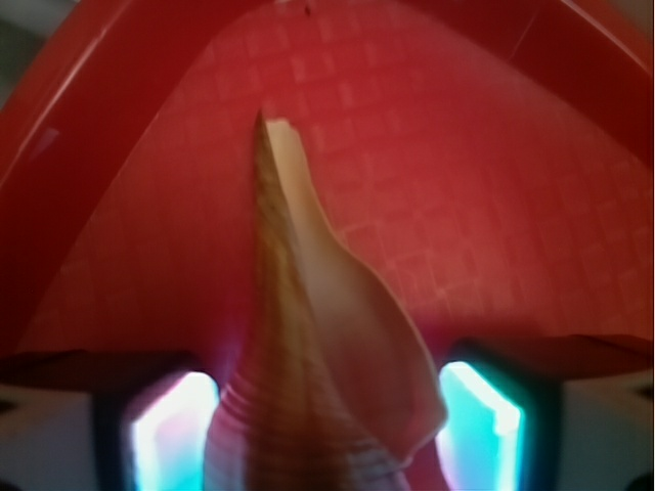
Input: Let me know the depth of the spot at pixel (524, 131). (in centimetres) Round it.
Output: 7 cm
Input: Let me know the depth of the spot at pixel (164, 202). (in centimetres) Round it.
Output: 7 cm
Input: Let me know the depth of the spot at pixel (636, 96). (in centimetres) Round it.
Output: 7 cm
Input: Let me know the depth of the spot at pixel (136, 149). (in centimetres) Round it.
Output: 7 cm
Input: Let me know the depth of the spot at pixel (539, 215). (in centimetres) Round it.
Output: 7 cm
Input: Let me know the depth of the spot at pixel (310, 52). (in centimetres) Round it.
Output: 7 cm
